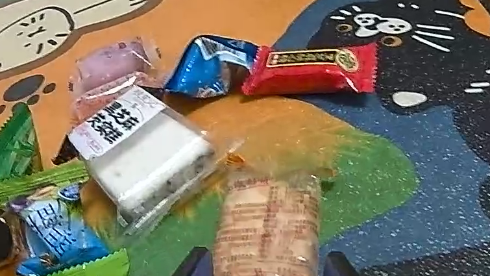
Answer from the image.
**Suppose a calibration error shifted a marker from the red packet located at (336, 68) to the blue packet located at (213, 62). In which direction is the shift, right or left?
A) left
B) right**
A

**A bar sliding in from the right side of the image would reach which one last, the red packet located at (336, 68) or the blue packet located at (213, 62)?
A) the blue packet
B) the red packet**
A

